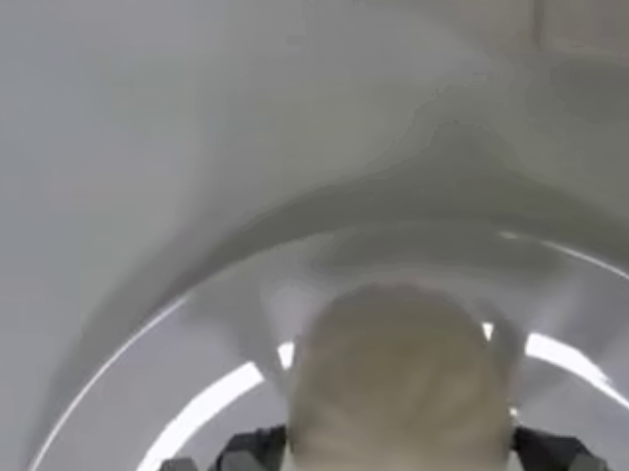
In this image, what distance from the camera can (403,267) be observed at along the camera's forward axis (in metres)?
0.222

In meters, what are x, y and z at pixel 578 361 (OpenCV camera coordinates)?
(0.097, 0.046, 0.226)

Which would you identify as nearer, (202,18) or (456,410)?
(456,410)

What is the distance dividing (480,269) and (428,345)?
3.5 cm

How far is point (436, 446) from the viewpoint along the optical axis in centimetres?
22.0

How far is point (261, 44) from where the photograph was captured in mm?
255

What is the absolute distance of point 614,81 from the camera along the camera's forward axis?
0.801ft

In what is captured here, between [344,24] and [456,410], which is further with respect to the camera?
[344,24]

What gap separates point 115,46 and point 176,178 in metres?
0.056

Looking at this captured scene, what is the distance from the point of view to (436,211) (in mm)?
245

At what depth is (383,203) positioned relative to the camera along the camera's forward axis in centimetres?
24.8

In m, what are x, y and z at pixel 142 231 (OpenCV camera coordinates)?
(-0.066, -0.001, 0.257)

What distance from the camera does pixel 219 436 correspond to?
0.240 metres

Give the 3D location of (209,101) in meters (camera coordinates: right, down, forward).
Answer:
(-0.039, -0.051, 0.256)

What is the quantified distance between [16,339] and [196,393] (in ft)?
0.258

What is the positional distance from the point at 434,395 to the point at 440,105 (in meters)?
0.109

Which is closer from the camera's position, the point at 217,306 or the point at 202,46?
the point at 217,306

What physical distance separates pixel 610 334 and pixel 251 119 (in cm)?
15.5

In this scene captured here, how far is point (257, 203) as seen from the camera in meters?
0.253

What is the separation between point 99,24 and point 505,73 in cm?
15.7

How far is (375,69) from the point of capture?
0.250 metres
